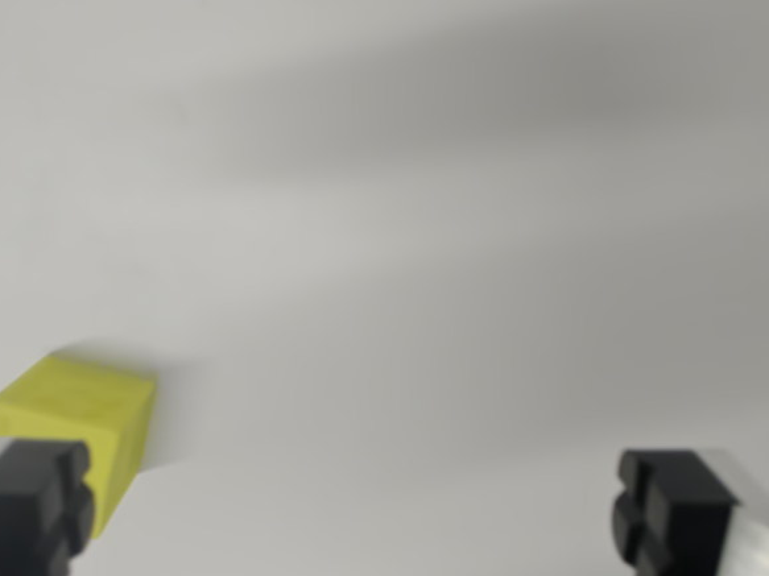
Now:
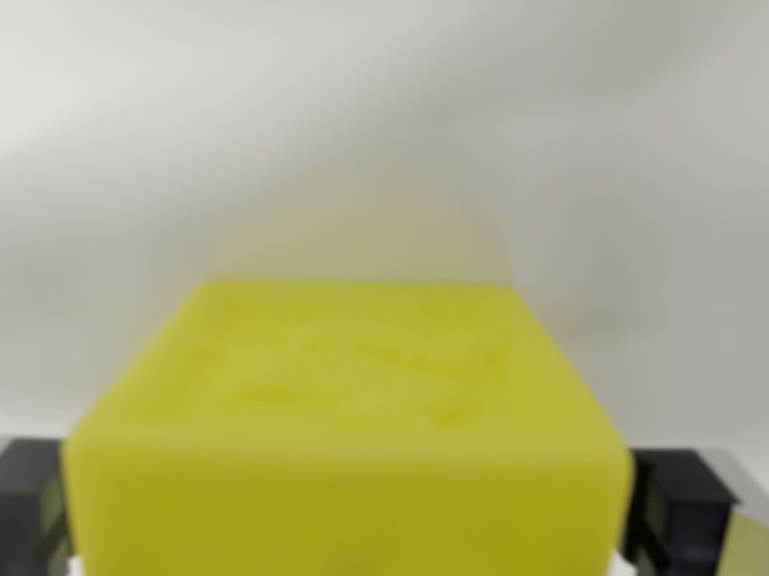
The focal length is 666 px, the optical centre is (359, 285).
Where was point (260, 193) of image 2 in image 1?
[72, 334]
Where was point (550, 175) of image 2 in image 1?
[169, 350]
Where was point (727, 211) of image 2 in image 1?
[225, 373]
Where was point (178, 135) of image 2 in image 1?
[48, 310]
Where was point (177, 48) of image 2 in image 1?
[53, 285]
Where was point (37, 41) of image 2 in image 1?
[7, 273]
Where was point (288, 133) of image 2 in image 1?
[84, 318]
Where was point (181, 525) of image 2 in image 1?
[11, 431]
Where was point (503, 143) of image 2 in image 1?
[155, 336]
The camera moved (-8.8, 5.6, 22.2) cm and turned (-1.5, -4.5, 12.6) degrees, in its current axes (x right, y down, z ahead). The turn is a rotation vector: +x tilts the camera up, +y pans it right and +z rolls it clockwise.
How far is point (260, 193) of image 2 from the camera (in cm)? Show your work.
In image 1: (72, 334)
Lens distortion: small
Without the rotation = (72, 334) rotated by (1.5, 4.5, -12.6) degrees = (147, 369)
Shift in y = 369 - 193 = 176 px
Pixels from centre = 369 - 285 = 84 px
Depth = (focal length * move down - pixels from centre * move ahead) / shift = (666 * 5.6 - 84 * 22.2) / 176 = (3729.6 - 1864.8) / 176 = 1864.8 / 176 = 10.6 cm
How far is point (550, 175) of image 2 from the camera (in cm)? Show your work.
In image 1: (169, 350)
Lens distortion: small
Without the rotation = (169, 350) rotated by (1.5, 4.5, -12.6) degrees = (241, 365)
Shift in x = 241 - 550 = -309 px
Pixels from centre = 241 - 359 = -118 px
Depth = (focal length * move right - pixels from centre * move ahead) / shift = (666 * (-8.8) - (-118) * 22.2) / (-309) = (-5860.8 - (-2619.6)) / (-309) = -3241.2 / (-309) = 10.5 cm
